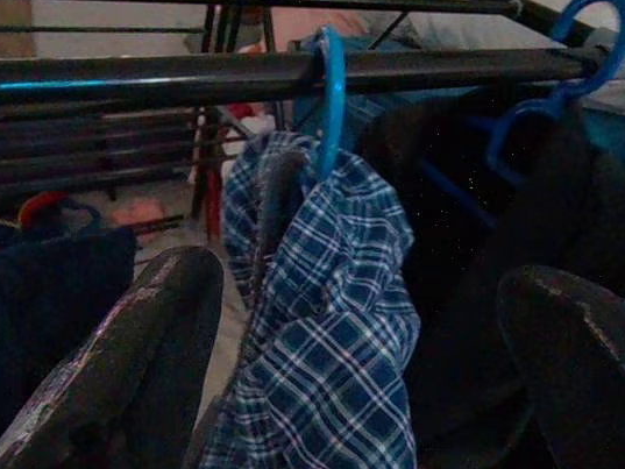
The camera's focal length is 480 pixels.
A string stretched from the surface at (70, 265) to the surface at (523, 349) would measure 29 cm.
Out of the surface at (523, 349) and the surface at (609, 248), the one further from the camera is the surface at (609, 248).
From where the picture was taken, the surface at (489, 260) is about 31 cm away.
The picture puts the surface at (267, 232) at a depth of 26 cm.
